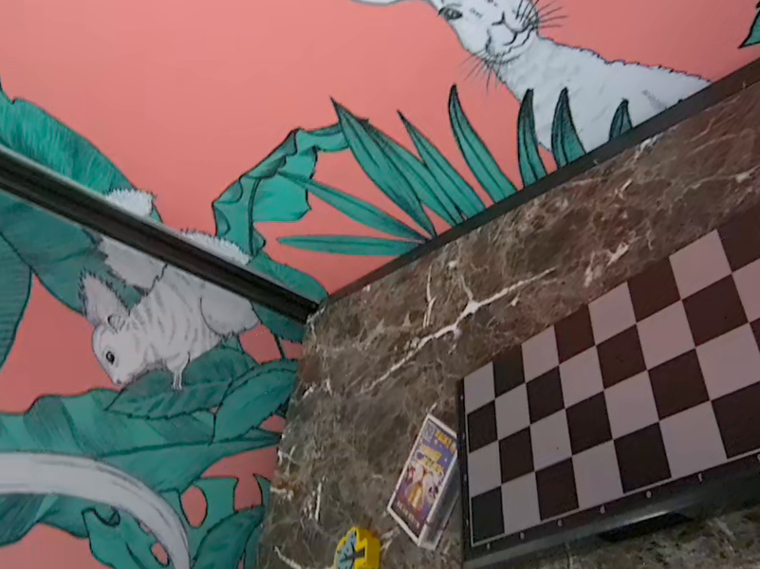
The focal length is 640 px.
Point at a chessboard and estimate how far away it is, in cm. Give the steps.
Pixel: (707, 393)
Edge pixels: (622, 284), (697, 516)
Span in the image = √((697 − 622)² + (516 − 284)²) = 244 px
Physical span ≈ 14.2 cm
Depth = focal length × physical span ÷ span in the image = 640 × 14.2 ÷ 244 = 37.2 cm
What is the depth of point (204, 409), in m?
0.84
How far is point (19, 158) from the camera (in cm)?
77.0
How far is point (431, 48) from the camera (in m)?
0.53
